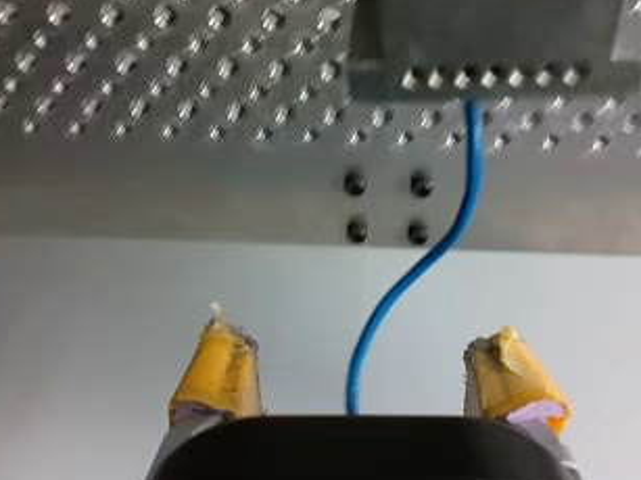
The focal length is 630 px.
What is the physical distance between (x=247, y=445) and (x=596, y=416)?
1.171 feet

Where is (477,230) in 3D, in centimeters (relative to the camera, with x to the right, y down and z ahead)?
(7.5, -0.5, 30.0)

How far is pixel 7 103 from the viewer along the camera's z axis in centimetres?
27.5

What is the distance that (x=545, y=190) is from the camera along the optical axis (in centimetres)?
27.9

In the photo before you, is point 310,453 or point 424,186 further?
point 424,186

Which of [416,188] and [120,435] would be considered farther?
[120,435]

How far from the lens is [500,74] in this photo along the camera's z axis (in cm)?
9.7

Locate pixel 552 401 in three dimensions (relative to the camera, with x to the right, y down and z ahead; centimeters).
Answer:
(4.4, 3.0, 11.6)

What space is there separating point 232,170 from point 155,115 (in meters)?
0.040

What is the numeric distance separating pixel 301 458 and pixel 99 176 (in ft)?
0.796

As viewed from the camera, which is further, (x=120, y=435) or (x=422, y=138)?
(x=120, y=435)

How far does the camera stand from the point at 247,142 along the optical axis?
27.7cm

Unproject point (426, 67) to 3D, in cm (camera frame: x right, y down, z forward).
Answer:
(1.6, -2.6, 9.7)

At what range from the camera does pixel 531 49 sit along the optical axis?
0.305 ft

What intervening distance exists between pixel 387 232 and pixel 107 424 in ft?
0.795

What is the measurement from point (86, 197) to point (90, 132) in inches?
1.58

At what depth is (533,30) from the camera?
91 mm

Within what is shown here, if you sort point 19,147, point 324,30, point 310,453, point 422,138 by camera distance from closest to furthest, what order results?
point 310,453 < point 324,30 < point 422,138 < point 19,147

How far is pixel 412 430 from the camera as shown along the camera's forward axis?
8.9 centimetres

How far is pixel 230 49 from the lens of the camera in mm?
246

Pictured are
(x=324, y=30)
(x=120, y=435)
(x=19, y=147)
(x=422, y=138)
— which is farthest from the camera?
(x=120, y=435)

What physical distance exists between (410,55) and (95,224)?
0.852ft

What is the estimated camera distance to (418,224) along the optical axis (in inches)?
11.80
